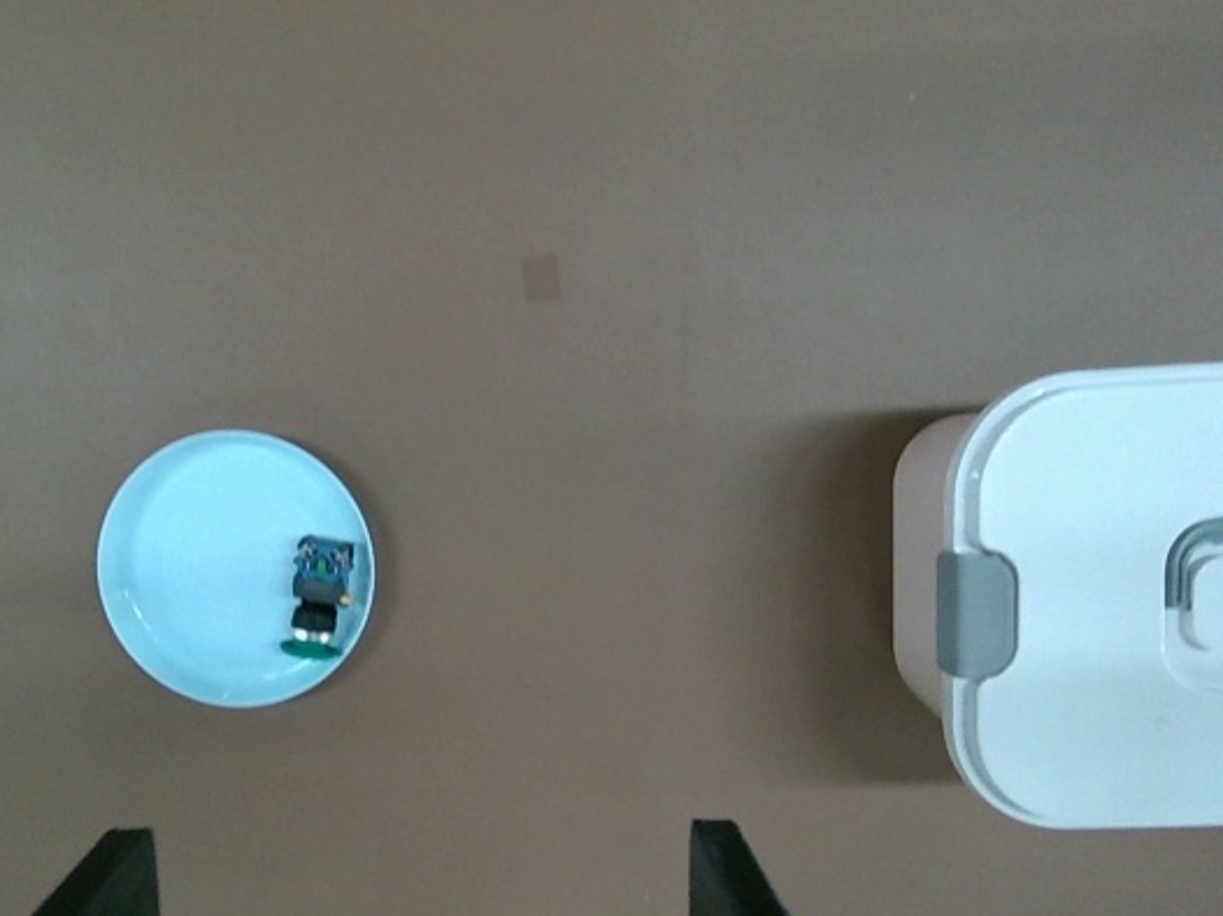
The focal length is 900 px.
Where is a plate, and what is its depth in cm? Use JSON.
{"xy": [208, 521], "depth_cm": 60.6}
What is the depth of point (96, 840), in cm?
63.3
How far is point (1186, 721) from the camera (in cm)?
45.0
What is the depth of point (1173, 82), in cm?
56.9
